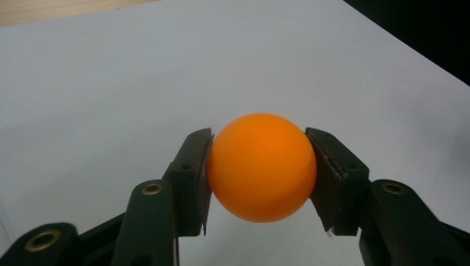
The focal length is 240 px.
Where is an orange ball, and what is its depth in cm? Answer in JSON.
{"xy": [262, 164], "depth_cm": 6.9}
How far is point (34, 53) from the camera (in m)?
0.223
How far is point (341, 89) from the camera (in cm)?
30.9
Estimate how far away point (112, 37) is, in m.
0.259
